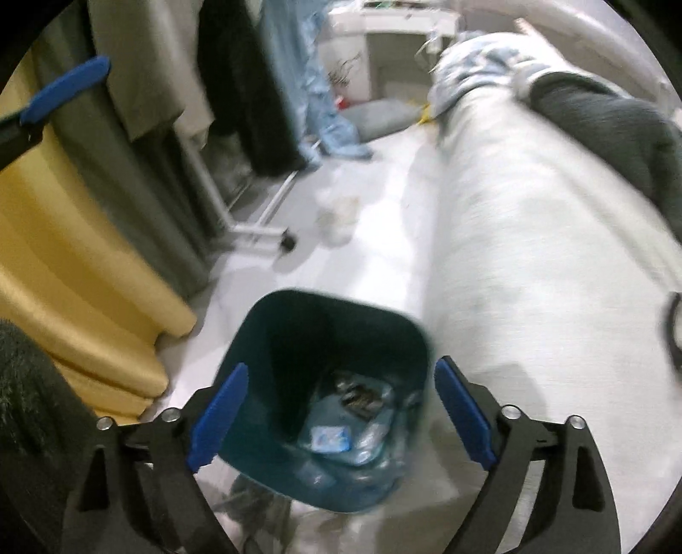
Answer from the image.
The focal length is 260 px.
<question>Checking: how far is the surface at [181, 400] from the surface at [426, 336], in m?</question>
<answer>Looks like 0.617 meters.</answer>
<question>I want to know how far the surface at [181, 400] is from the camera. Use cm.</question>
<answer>53.8 centimeters from the camera.</answer>
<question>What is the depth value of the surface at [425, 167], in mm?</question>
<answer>About 911 millimeters.</answer>
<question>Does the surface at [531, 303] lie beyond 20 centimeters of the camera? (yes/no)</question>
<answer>No</answer>
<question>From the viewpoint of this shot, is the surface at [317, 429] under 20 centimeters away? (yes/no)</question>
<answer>No</answer>
